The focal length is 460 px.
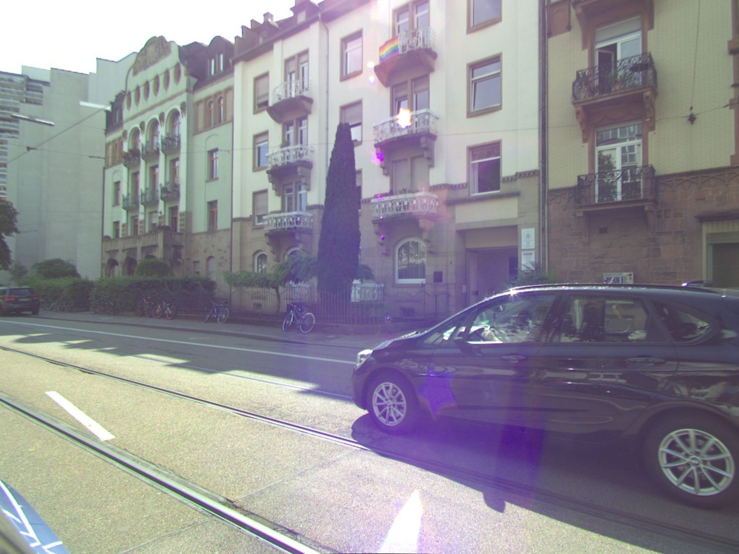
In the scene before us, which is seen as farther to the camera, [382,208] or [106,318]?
[106,318]

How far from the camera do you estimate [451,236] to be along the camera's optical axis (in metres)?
19.4

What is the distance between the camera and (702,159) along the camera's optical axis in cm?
1413

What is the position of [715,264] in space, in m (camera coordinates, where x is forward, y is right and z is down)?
(13.81, 10.57, -0.38)

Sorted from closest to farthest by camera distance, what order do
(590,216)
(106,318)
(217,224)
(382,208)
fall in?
(590,216) < (382,208) < (106,318) < (217,224)

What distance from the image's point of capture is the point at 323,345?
44.4 ft

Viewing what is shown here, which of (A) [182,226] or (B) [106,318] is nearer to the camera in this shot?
(B) [106,318]

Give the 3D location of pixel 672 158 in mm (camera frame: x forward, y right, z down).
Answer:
(14665, 9827, -3730)

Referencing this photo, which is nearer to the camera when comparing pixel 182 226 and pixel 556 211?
pixel 556 211

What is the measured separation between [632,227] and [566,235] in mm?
2132

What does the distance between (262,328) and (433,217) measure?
27.3 feet

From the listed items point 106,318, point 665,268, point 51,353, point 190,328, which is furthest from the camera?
point 106,318

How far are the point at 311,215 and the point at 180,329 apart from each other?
9443 millimetres

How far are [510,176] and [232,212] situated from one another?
18297mm

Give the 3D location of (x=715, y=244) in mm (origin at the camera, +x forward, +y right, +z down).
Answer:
(13817, 10584, -970)

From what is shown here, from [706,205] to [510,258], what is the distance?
1146 cm

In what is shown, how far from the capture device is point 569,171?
16.7 meters

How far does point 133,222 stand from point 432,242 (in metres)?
29.1

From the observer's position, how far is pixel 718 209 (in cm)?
1380

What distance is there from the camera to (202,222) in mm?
32023

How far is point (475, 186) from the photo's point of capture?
1979cm

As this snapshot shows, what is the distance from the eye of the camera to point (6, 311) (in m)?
27.1

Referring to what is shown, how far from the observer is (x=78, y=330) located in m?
18.4
